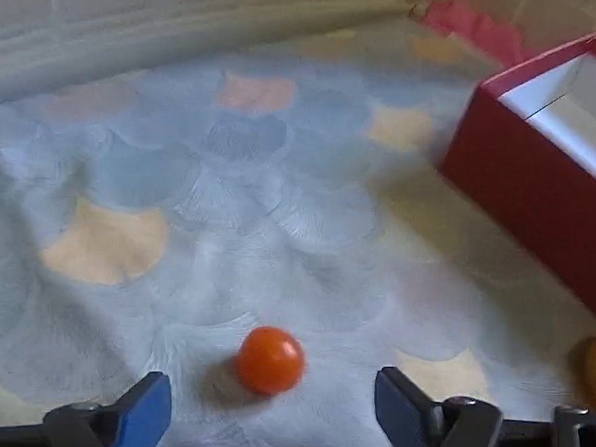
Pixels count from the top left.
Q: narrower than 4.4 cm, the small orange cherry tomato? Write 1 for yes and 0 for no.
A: 1
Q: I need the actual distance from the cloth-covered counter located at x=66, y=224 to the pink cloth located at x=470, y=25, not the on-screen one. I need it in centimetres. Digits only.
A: 41.2
